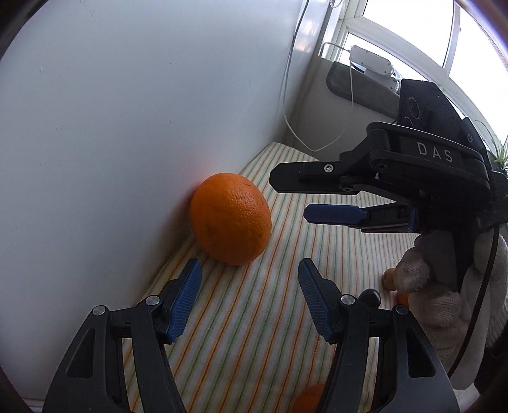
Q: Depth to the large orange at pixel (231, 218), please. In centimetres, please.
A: 12.6 centimetres.
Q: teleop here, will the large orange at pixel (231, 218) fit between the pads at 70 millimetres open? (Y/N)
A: Y.
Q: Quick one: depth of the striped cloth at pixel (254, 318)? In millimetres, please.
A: 130 millimetres.
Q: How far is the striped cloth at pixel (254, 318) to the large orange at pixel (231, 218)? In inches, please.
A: 3.0 inches.
